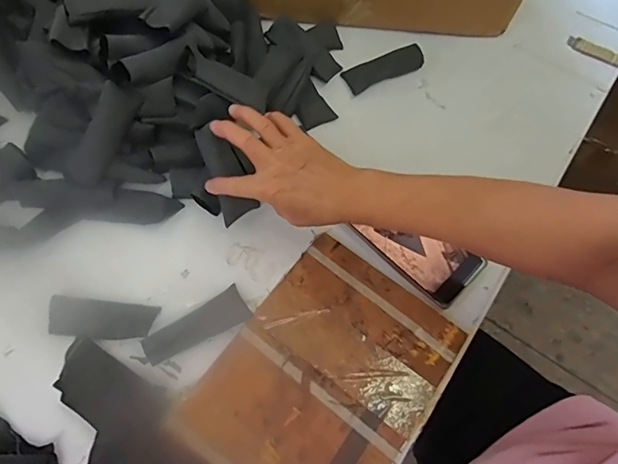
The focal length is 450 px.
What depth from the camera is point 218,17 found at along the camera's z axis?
1.809 feet

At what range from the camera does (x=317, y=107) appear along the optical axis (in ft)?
1.88

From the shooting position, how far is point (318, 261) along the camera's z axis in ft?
1.56

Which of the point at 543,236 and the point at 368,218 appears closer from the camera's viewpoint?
the point at 543,236

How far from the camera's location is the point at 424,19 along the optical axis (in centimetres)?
62.7

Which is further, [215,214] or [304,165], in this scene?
[215,214]

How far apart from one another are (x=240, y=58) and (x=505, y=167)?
0.36m

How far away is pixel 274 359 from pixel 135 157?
27.2 cm

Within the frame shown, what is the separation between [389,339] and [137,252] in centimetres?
28.0

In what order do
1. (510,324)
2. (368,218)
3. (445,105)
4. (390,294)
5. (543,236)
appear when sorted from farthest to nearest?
(510,324), (445,105), (390,294), (368,218), (543,236)

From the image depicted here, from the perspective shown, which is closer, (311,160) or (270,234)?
(311,160)

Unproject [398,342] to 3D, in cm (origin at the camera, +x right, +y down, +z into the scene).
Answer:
(8.7, 10.8, 44.7)

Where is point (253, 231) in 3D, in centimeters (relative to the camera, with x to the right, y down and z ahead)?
(-6.2, -0.1, 49.2)

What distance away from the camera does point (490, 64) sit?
0.62m

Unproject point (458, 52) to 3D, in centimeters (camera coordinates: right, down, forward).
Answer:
(20.0, -24.2, 61.1)

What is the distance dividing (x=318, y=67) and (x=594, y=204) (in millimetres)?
367

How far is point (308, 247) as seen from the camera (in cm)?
48.1

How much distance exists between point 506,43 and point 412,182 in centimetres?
36.6

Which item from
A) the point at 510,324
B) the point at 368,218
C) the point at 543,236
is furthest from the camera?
the point at 510,324

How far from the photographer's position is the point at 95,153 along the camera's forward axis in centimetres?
45.2

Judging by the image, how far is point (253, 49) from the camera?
570mm

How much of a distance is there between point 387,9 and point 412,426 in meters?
0.53

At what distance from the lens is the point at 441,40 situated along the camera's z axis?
610 mm
